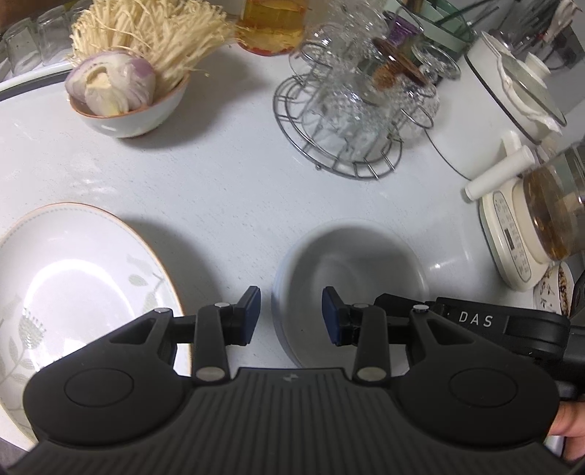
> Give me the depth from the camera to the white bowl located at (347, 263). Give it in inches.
Roughly 8.3in.
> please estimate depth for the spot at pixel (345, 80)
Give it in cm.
It's roughly 20.7cm from the lens.
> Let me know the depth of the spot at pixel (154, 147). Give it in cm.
Close to 23.9cm.
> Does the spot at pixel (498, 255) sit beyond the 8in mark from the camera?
Yes
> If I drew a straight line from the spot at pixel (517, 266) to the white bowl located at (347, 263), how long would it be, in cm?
I'd say 28.6cm.
